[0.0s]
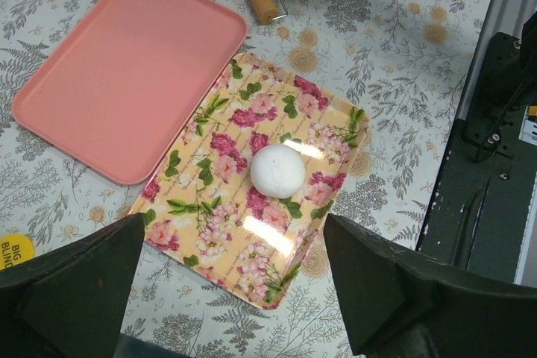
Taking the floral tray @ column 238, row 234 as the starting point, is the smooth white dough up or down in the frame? up
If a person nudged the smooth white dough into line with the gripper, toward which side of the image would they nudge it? left
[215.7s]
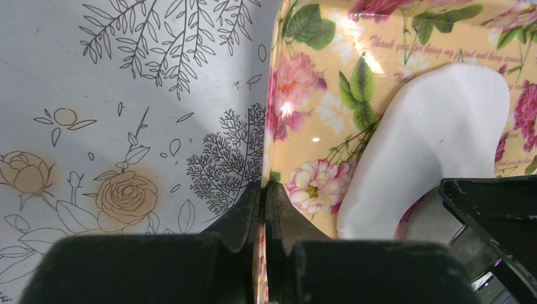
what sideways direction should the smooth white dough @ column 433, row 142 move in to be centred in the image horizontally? left
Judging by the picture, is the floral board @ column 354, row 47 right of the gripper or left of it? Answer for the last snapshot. right
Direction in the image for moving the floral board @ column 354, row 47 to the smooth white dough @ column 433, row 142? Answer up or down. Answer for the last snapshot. down
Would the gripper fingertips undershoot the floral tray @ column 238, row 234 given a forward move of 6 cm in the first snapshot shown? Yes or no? yes
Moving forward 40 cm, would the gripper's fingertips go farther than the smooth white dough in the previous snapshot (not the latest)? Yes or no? yes
